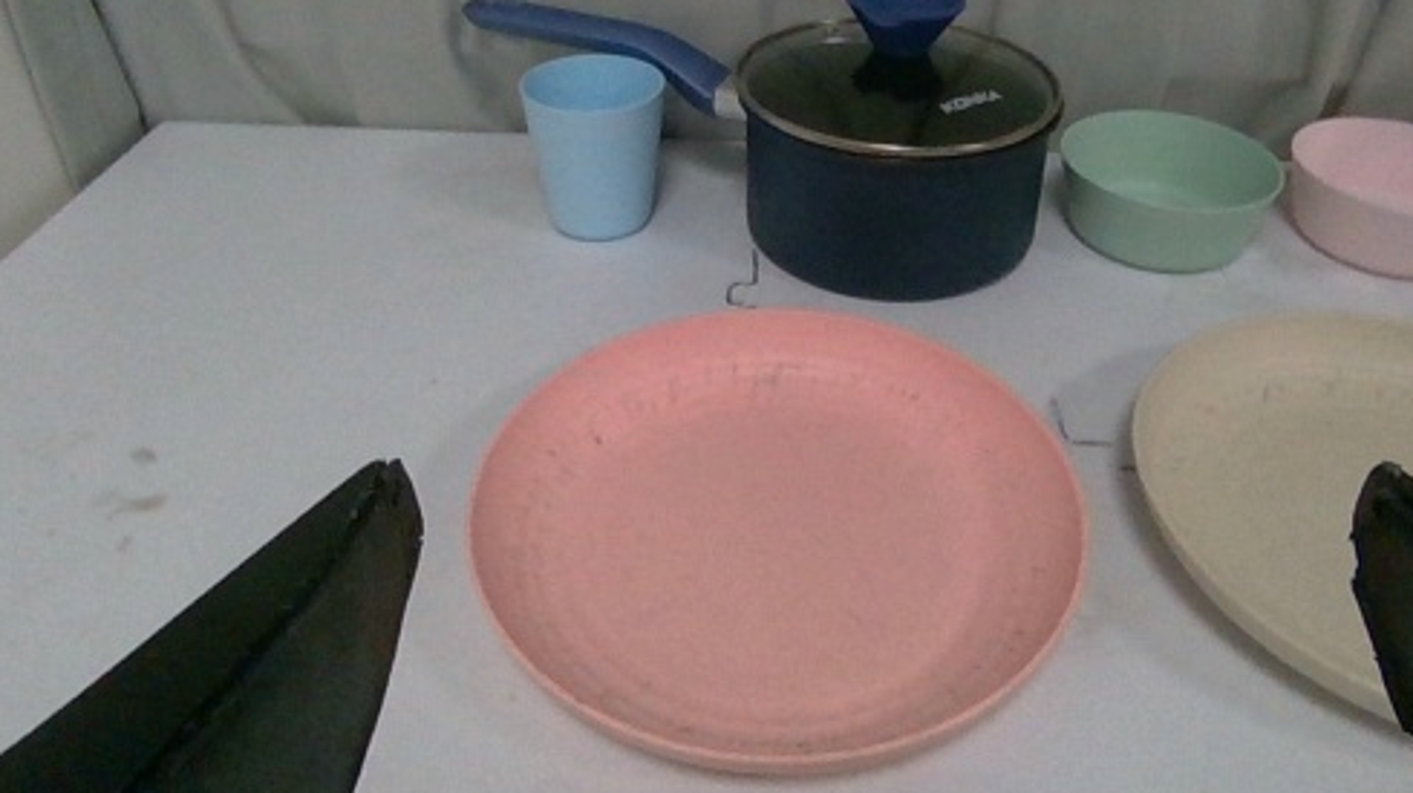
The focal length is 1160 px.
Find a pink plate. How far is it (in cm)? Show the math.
Pixel: (782, 532)
Endpoints: (468, 542), (1085, 542)
Span in the image = 1085 - 468 = 617 px
Real span ≈ 21.8 cm
Depth = focal length × real span / span in the image = 1160 × 21.8 / 617 = 41.0 cm
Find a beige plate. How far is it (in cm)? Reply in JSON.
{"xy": [1408, 405], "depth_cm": 51.1}
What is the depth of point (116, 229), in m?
0.632
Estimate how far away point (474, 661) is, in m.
0.393
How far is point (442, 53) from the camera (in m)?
0.692
